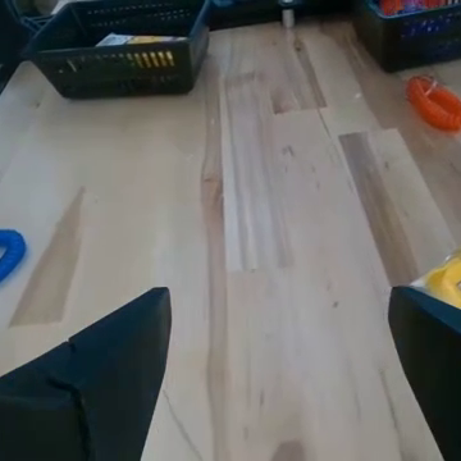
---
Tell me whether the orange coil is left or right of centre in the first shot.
right
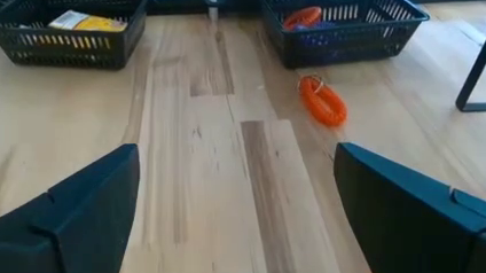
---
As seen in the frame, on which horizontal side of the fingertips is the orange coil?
right
